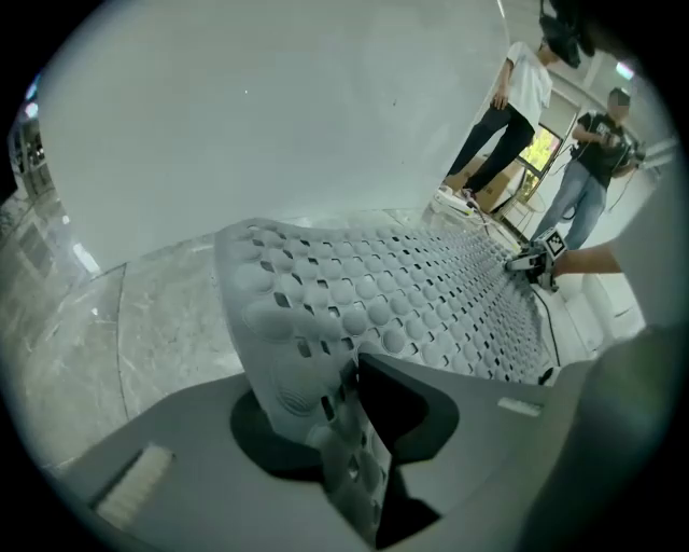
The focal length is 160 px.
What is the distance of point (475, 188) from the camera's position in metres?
0.99

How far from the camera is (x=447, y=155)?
1.065 feet

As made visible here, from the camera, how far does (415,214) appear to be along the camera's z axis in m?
0.38

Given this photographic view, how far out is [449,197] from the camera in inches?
24.34

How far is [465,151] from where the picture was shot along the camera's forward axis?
740 millimetres

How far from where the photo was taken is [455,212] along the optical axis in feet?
1.97
